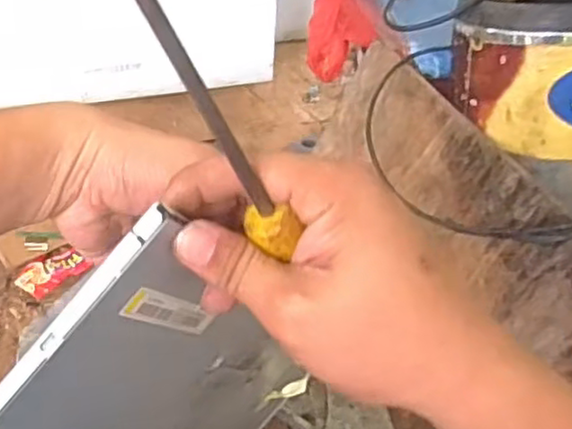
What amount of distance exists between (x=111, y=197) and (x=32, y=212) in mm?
38

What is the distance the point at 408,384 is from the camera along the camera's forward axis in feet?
0.79

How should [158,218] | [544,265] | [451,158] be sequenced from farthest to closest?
[451,158] → [544,265] → [158,218]

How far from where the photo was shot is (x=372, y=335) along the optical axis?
23.9 cm

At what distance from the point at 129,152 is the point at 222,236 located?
0.07 metres

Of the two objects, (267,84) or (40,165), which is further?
(267,84)

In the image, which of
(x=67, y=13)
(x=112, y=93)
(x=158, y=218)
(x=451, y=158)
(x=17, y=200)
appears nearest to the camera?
(x=158, y=218)

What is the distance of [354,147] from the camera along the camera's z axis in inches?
45.94

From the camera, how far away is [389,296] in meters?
0.24

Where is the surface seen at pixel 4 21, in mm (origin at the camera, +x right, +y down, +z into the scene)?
(-653, -452, 1410)

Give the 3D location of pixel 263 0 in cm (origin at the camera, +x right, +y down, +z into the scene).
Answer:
(-5.4, -52.8, 161.8)

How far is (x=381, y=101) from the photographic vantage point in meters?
1.10

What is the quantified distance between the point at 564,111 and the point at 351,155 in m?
0.34

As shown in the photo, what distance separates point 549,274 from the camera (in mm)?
864

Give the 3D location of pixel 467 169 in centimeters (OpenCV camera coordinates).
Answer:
(22.9, -6.4, 96.0)

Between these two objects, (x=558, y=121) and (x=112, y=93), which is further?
(x=112, y=93)

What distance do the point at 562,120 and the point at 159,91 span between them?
39.57 inches

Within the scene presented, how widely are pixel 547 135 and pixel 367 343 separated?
760 millimetres

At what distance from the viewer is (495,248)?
932 mm

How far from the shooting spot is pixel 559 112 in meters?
0.92

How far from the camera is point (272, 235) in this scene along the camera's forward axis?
25.6 cm

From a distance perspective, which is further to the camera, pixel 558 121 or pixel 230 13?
pixel 230 13

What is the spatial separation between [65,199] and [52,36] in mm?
1352
